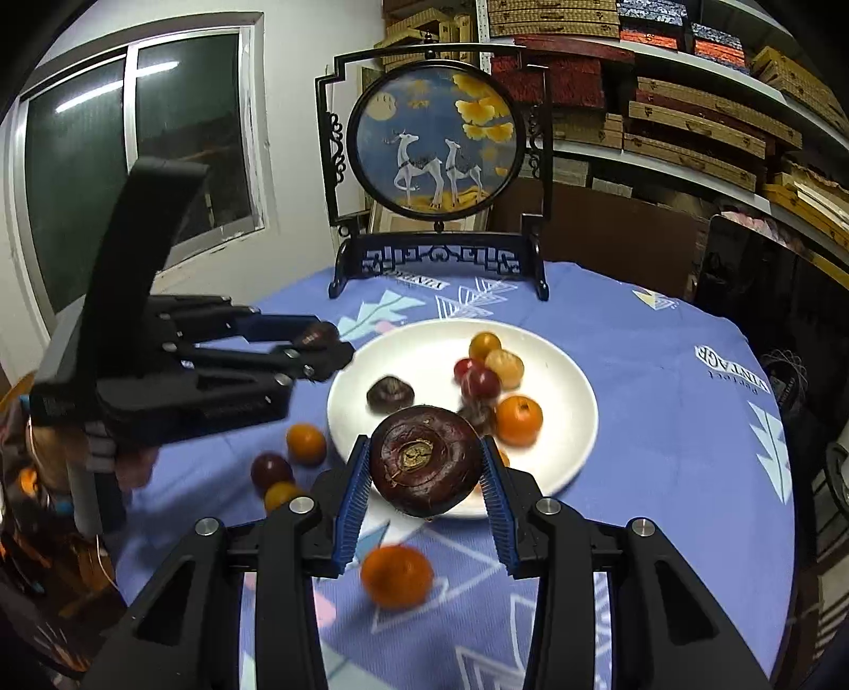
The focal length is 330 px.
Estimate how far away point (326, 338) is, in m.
0.188
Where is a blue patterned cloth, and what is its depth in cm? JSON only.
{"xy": [691, 451], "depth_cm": 24.5}
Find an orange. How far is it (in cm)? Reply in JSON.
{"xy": [396, 576], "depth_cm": 16.4}
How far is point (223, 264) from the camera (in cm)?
114.4
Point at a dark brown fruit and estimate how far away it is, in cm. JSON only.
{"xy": [425, 463], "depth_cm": 10.4}
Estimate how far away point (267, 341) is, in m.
0.190
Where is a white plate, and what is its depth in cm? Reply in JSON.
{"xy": [419, 353], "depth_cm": 38.4}
